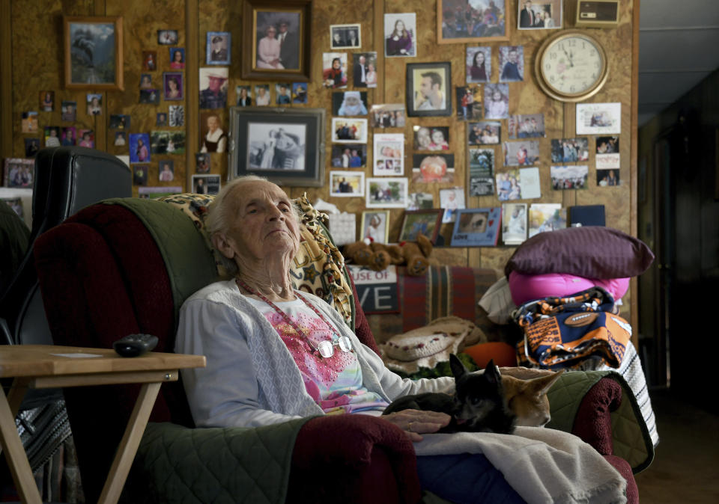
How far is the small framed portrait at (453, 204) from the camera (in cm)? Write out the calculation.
Edges: (452, 187), (452, 222)
Actual span ≈ 20.1 cm
Span in pixels = 222 − 187 = 35 px
Focal length ≈ 680 px
Depth = focal length × actual span / span in pixels = 680 × 20.1 / 35 = 390.5 cm
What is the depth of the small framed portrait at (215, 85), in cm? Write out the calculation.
Edges: (213, 67), (213, 109)
Actual span ≈ 24.7 cm
Span in pixels = 109 − 67 = 42 px
Depth = focal length × actual span / span in pixels = 680 × 24.7 / 42 = 399.9 cm
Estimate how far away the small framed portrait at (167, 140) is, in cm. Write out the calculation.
Edges: (150, 142), (185, 142)
Actual span ≈ 20.4 cm
Span in pixels = 185 − 150 = 35 px
Depth = focal length × actual span / span in pixels = 680 × 20.4 / 35 = 396.3 cm
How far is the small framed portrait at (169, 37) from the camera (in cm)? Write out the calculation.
Edges: (157, 37), (178, 37)
Actual span ≈ 12.5 cm
Span in pixels = 178 − 157 = 21 px
Depth = focal length × actual span / span in pixels = 680 × 12.5 / 21 = 404.8 cm
